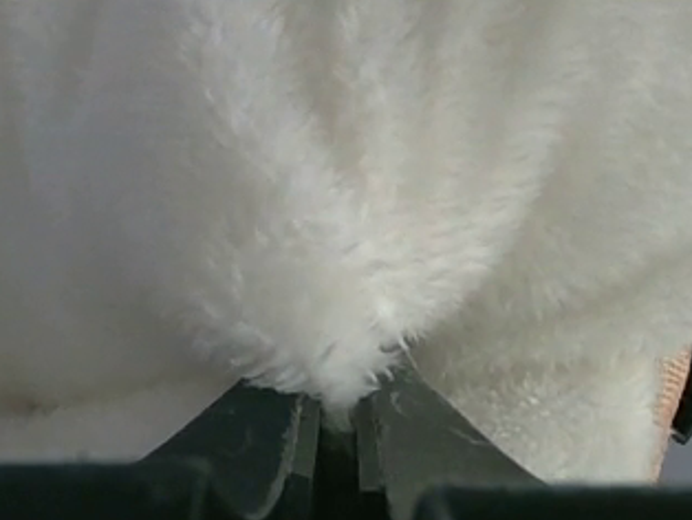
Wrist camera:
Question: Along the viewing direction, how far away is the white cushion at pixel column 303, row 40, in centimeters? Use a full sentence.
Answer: The white cushion at pixel column 303, row 40 lies at roughly 10.8 centimeters from the camera.

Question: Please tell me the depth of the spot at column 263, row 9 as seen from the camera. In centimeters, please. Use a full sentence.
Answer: Measured from the camera, the spot at column 263, row 9 is 10.9 centimeters away.

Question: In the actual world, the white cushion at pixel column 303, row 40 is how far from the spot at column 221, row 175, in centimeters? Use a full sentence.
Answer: A straight line from the white cushion at pixel column 303, row 40 to the spot at column 221, row 175 would be 2.0 centimeters long.

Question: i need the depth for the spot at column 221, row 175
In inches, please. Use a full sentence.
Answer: The camera is separated from the spot at column 221, row 175 by 4.2 inches.

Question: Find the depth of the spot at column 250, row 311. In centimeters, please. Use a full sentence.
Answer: The distance from the camera to the spot at column 250, row 311 is 10.3 centimeters.

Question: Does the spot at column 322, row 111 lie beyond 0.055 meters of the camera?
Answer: Yes

